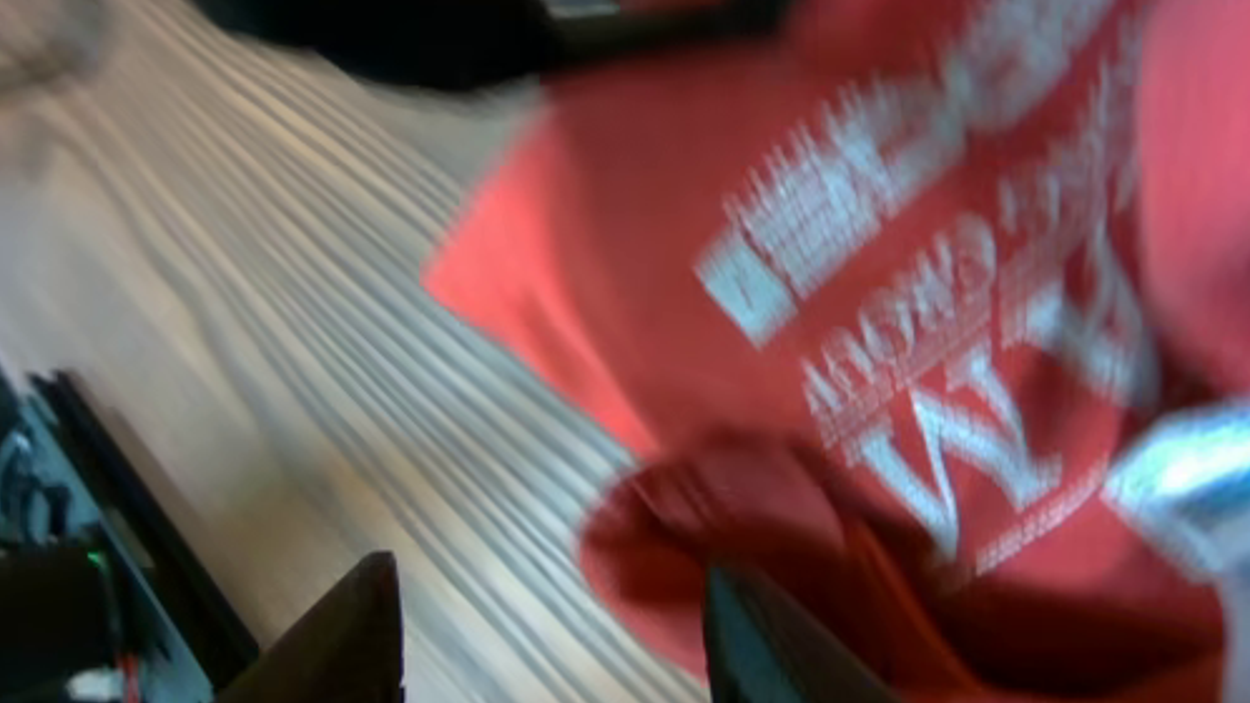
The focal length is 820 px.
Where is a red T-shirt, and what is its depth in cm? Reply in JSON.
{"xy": [794, 247], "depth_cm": 17.8}
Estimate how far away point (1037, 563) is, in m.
0.15
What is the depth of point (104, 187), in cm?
41.3
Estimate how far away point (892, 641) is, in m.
0.17
